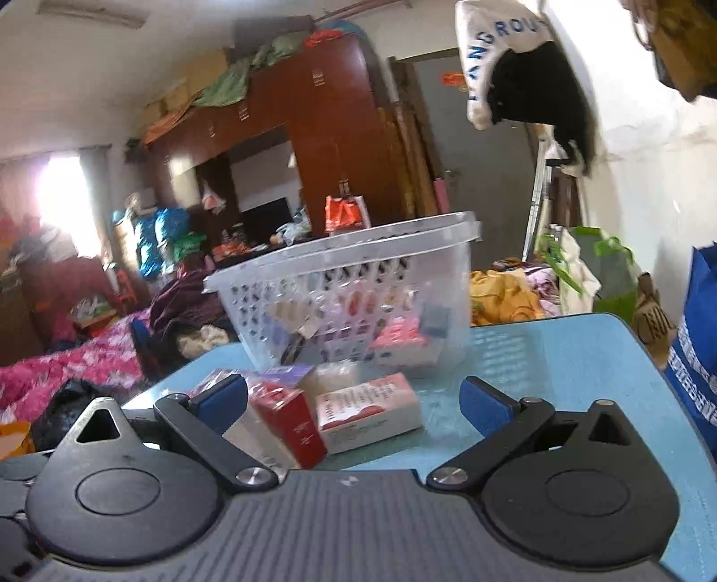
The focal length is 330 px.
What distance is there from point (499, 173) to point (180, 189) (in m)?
3.145

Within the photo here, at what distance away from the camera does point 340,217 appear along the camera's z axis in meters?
2.522

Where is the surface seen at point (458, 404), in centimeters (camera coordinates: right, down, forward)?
(8.1, 8.1, 24.4)

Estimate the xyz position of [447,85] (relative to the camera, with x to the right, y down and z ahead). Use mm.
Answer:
(760, -1753, 2244)

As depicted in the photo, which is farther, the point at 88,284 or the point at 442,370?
the point at 88,284

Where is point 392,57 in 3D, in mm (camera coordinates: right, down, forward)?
(344, -2211, 2456)

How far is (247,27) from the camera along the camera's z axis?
2214 millimetres

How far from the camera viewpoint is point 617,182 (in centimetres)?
81.7

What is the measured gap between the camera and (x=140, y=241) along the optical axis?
2.988 meters

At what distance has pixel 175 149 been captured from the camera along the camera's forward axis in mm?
2979

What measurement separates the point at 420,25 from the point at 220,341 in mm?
3080

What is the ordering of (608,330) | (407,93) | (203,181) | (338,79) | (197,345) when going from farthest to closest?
(203,181) → (407,93) → (338,79) → (197,345) → (608,330)

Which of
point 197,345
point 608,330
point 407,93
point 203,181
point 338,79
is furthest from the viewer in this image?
point 203,181

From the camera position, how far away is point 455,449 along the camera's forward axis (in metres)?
0.197

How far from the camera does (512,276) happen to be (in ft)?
3.533

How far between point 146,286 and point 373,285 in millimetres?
3686

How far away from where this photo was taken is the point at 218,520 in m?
0.041

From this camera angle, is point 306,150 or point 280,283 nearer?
point 280,283

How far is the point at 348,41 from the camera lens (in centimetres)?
207.6

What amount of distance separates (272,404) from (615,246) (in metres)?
0.824

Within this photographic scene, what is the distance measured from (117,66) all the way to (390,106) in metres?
2.955

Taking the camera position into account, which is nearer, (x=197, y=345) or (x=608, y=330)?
(x=608, y=330)

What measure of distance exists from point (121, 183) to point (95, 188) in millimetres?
385
